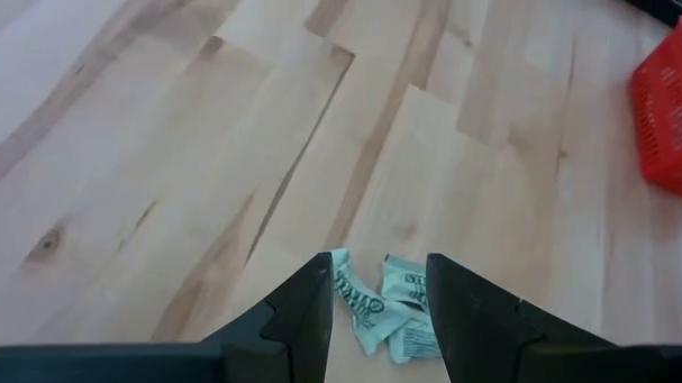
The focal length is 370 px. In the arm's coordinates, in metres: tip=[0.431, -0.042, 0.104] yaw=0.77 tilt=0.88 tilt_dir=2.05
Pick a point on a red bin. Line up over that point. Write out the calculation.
Red bin: pixel (667, 78)
Where the gripper would land: (310, 319)
Offset right in the picture ≈ 0.285 m
Offset up in the picture ≈ 0.205 m
Picture right, in the arm's axes = (cos(yaw), sin(yaw)) = (cos(0.77), sin(0.77)) = (0.718, 0.696)
Picture up, in the arm's axes = (-sin(yaw), cos(yaw)) = (-0.696, 0.718)
Move = offset right × picture right + offset up × picture up = 0.285 × (0.718, 0.696) + 0.205 × (-0.696, 0.718) = (0.062, 0.346) m
Target = tip + move = (0.431, -0.042) + (0.062, 0.346) = (0.493, 0.304) m
Distance to move = √(0.062² + 0.346²) = 0.352 m
Lined up already (within 0.02 m)? 0.352 ≥ 0.02, so no
